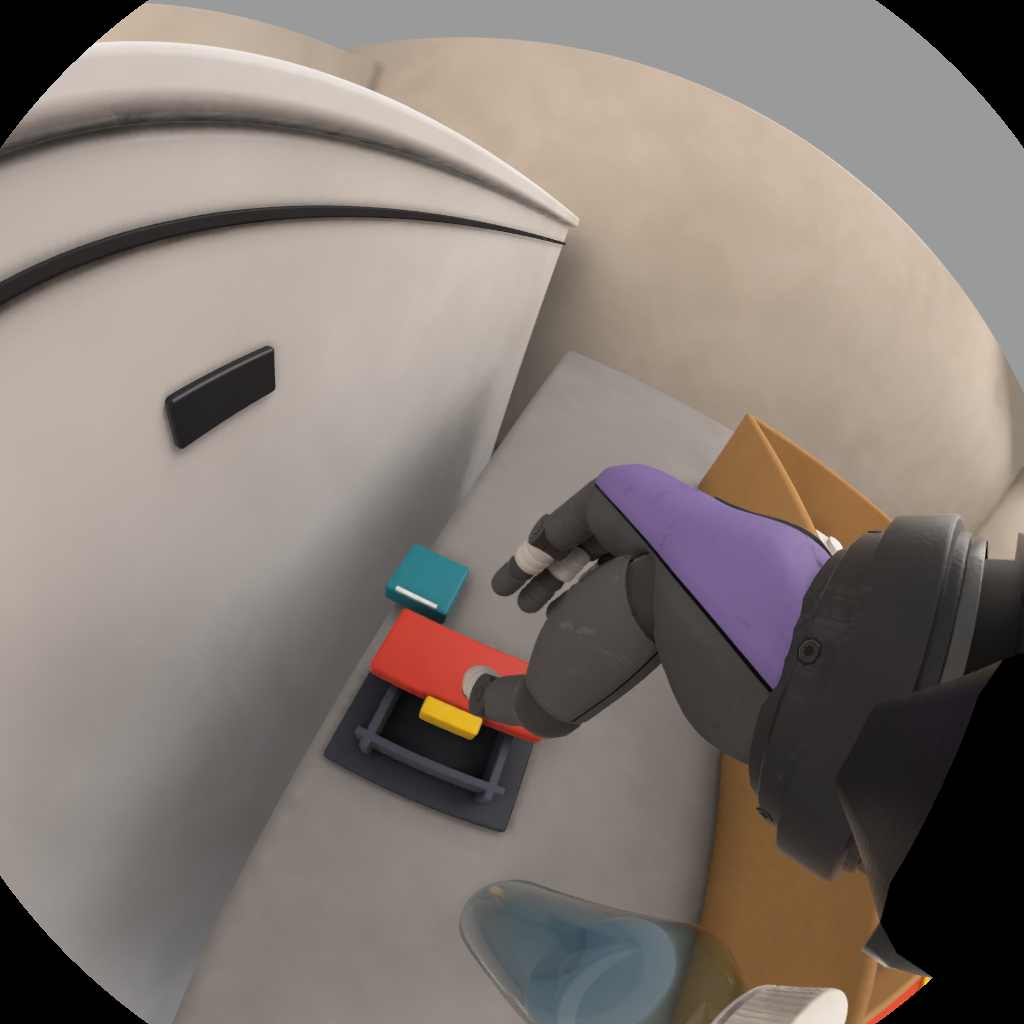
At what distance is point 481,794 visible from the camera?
7.32 inches

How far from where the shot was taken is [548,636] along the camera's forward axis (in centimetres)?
9.0

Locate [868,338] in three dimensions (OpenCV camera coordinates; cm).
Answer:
(143.3, -69.7, 92.1)

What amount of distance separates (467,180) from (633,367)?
1173 millimetres

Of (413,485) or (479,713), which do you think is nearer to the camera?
(479,713)

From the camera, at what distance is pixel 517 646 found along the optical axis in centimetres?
30.1

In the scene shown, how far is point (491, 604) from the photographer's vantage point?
0.324 metres

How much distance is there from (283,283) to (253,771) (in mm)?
680

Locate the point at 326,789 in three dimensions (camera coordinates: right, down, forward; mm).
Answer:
(-120, 179, 177)

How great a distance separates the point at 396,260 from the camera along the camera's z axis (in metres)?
0.329

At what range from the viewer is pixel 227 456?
23.8cm

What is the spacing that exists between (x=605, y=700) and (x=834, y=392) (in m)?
1.759

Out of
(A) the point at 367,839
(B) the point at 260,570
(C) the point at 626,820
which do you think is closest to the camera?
(A) the point at 367,839

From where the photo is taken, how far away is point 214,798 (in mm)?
303

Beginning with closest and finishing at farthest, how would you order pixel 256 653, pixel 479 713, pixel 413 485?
pixel 479 713
pixel 256 653
pixel 413 485

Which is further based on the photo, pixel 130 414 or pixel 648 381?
pixel 648 381

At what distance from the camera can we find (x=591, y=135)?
2.787 feet

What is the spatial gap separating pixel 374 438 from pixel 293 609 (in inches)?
10.28

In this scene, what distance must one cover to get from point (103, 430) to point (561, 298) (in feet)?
4.828

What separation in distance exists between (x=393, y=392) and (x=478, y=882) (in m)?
0.537

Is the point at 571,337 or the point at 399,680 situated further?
the point at 571,337

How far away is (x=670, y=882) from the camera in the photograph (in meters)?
0.171

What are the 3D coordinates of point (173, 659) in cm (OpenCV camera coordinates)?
(-30.2, 13.2, 22.3)
